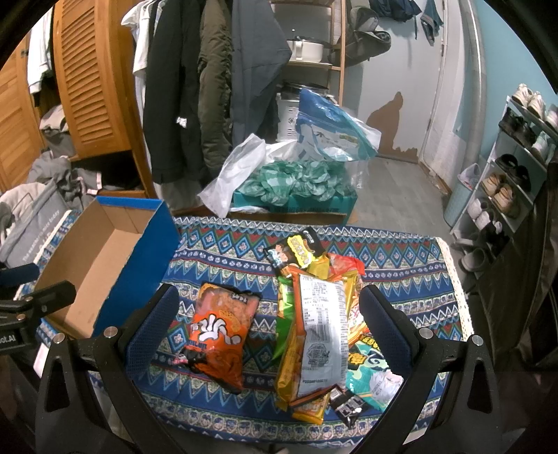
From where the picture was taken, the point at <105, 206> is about 39.8 cm away.
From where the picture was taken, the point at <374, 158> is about 152.6 cm away.
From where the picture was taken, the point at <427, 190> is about 124.3 cm away.
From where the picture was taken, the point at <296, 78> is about 81.1 cm away.
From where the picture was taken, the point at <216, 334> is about 24.6 cm away.
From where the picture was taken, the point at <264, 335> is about 31.1 cm away.
